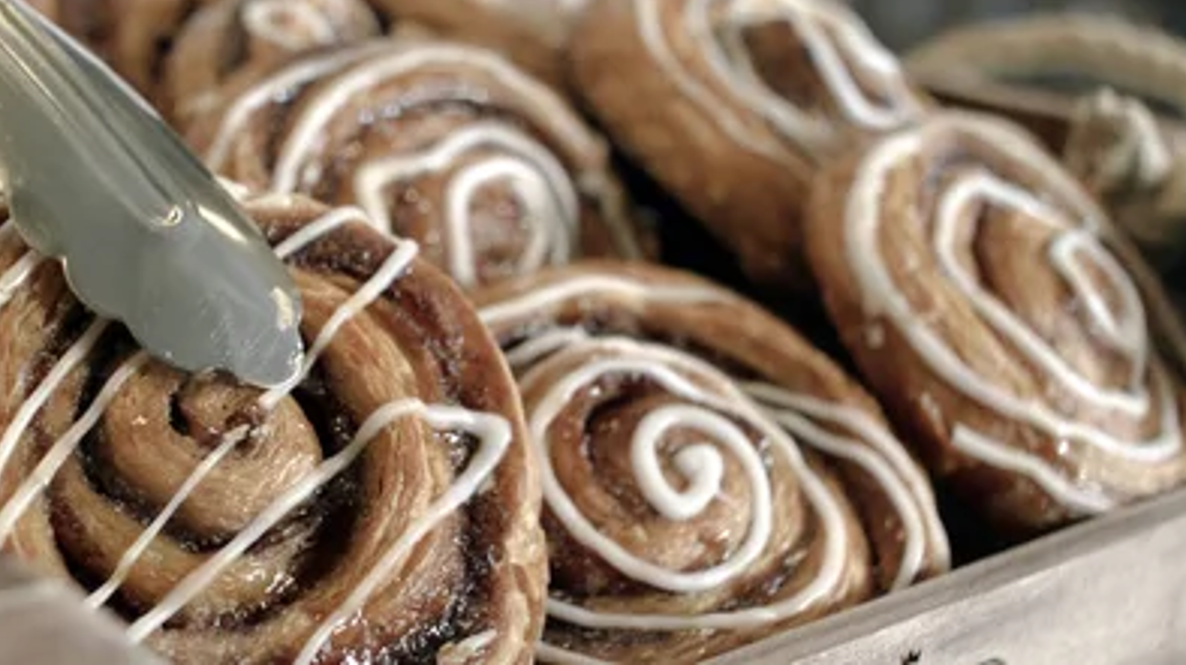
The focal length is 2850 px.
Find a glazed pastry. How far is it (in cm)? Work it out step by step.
Position in the image: (428, 154)
Opposite edges: (224, 100), (627, 209)
Apparent size = sqrt((627 - 224)^2 + (209 - 100)^2) = 417 px
True size ≈ 10.0 cm
Depth = focal length * true size / apparent size = 2850 * 10.0 / 417 = 68.3 cm
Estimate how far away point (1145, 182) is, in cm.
73.4
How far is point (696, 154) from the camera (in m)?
0.71
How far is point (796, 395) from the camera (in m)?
0.64
